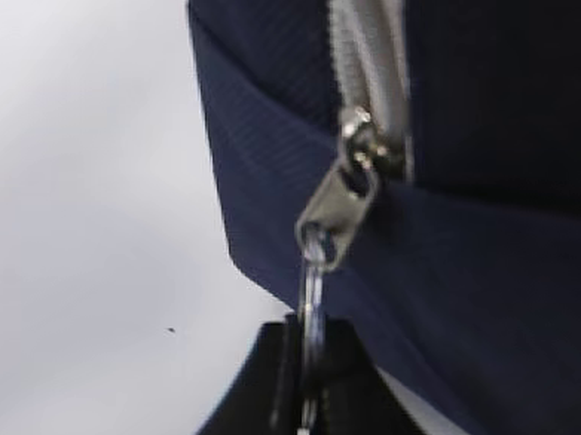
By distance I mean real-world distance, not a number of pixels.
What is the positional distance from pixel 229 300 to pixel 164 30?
0.15 meters

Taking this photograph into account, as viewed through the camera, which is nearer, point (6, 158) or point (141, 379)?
point (141, 379)

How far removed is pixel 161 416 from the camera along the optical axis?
7.27 inches

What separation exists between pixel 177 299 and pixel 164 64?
0.384 ft

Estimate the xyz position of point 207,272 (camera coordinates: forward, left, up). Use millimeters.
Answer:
(212, 24, -16)

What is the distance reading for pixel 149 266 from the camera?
0.718ft

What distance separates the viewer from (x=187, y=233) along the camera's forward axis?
22.4 centimetres

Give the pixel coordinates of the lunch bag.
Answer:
(544, 110)

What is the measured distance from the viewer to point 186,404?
18.5cm

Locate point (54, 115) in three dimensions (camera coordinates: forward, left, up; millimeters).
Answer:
(280, 90, 39)

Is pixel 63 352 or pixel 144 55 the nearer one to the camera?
pixel 63 352

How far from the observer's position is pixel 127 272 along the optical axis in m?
0.22

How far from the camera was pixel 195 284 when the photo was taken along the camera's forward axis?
21.0 centimetres

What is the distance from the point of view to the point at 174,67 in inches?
11.23

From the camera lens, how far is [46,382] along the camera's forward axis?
19.8cm

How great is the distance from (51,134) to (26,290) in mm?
73

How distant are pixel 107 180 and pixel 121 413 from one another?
90 mm

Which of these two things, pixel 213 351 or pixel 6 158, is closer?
pixel 213 351
